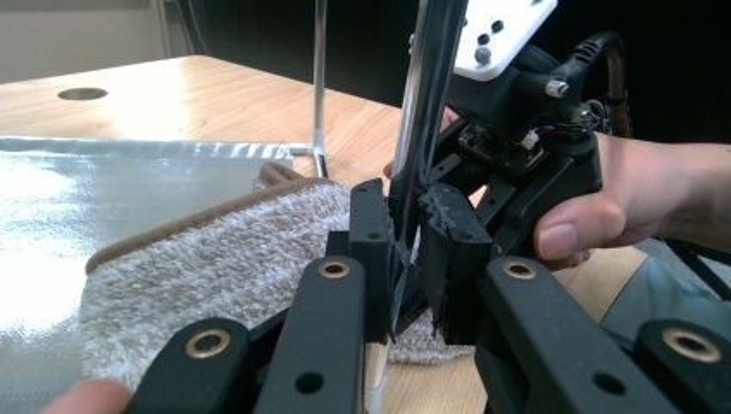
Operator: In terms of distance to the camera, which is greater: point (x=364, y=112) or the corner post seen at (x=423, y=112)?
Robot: point (x=364, y=112)
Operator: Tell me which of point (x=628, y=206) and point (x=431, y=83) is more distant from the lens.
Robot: point (x=628, y=206)
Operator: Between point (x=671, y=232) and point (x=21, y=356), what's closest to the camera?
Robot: point (x=21, y=356)
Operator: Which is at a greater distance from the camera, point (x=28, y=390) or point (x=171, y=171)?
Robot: point (x=171, y=171)
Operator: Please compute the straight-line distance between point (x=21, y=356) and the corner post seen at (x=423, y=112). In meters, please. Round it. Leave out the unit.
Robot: 0.21
